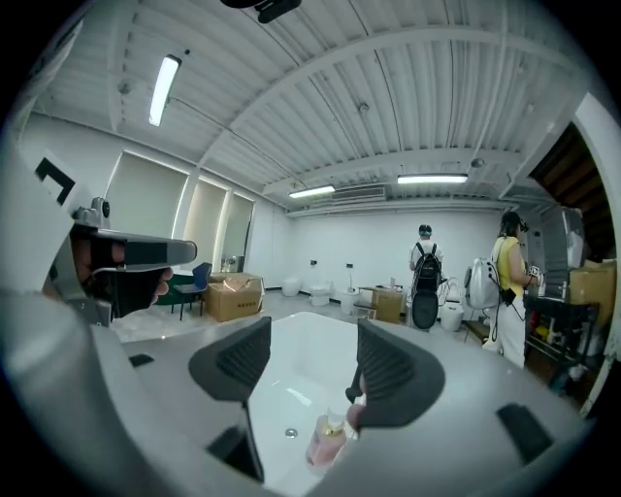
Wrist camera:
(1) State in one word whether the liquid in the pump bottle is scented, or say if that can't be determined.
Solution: Unknown
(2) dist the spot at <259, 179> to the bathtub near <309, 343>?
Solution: About 12ft apart.
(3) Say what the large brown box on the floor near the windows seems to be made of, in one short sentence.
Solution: It seems to be made of cardboard.
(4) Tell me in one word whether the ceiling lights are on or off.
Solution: On
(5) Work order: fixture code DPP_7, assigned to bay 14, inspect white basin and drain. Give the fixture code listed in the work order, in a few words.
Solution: Fixture code DPP_7
